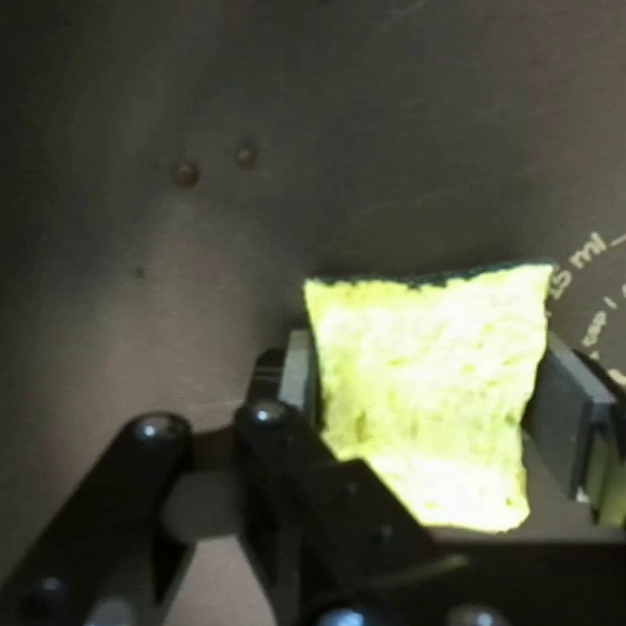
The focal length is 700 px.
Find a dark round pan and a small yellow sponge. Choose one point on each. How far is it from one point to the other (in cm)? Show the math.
Dark round pan: at (143, 134), depth ≈ 14.2 cm
Small yellow sponge: at (431, 346), depth ≈ 14.7 cm
Offset in the image plane ≈ 7.4 cm
Depth offset = 14.7 − 14.2 = 0.5 cm
Total distance = √(offset in the image plane² + depth offset²) = √(7.4² + 0.5²) = 7.4 cm
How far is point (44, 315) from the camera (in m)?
0.160
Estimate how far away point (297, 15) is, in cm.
13.2
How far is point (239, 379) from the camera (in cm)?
17.2
